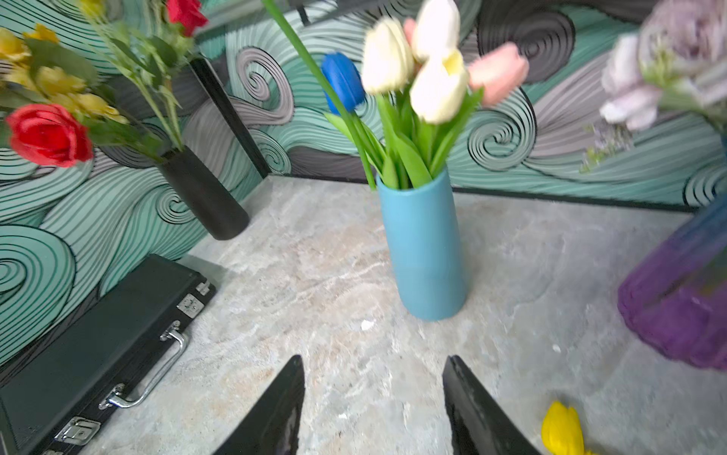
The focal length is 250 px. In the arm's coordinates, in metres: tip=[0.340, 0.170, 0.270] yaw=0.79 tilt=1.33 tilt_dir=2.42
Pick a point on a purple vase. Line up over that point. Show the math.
Purple vase: pixel (665, 297)
Spot straight below the gripper: below the image
Gap right in the image ≈ 0.261 m
Gap up in the image ≈ 0.113 m
Image right, in the arm's axes = (cos(yaw), sin(yaw)) = (cos(0.79), sin(0.79)) = (0.704, 0.710)
Image up, in the arm's axes = (-sin(yaw), cos(yaw)) = (-0.710, 0.704)
Move = gap right · image right + gap up · image up = 0.261 · (0.704, 0.710) + 0.113 · (-0.710, 0.704) = (0.104, 0.265) m
New position = tip + move = (0.340, 0.170) + (0.104, 0.265) = (0.444, 0.435) m
Length of the move = √(0.104² + 0.265²) = 0.285 m
Already lined up (within 0.02 m)? 0.285 ≥ 0.02, so no
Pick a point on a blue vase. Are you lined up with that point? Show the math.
Blue vase: pixel (417, 212)
Spot straight below the gripper: below the image
Gap right in the image ≈ 0.032 m
Gap up in the image ≈ 0.162 m
Image right, in the arm's axes = (cos(yaw), sin(yaw)) = (cos(0.79), sin(0.79)) = (0.704, 0.710)
Image up, in the arm's axes = (-sin(yaw), cos(yaw)) = (-0.710, 0.704)
Move = gap right · image right + gap up · image up = 0.032 · (0.704, 0.710) + 0.162 · (-0.710, 0.704) = (-0.092, 0.137) m
New position = tip + move = (0.340, 0.170) + (-0.092, 0.137) = (0.248, 0.307) m
Length of the move = √((-0.092)² + 0.137²) = 0.165 m
Lined up (within 0.02 m)? 0.165 ≥ 0.02, so no
